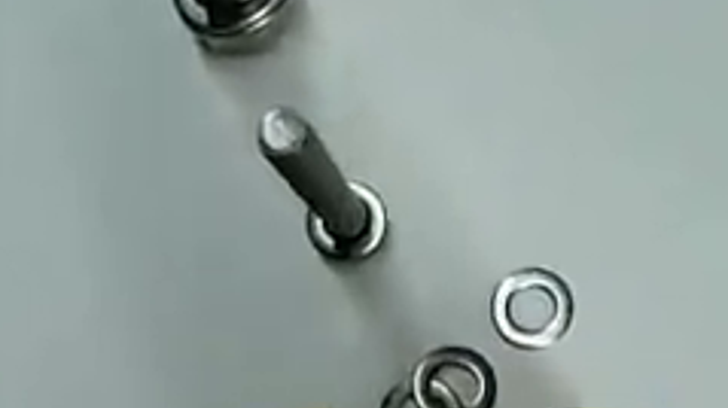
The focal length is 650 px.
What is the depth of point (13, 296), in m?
0.160
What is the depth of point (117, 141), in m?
0.177
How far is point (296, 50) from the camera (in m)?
0.183
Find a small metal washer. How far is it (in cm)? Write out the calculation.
Location: (531, 278)
Edge pixels: (491, 309), (571, 309)
Size in the image = 571 - 491 = 80 px
Real size ≈ 1.9 cm
Distance from the camera = focal length × real size / size in the image = 650 × 1.9 / 80 = 15.4 cm
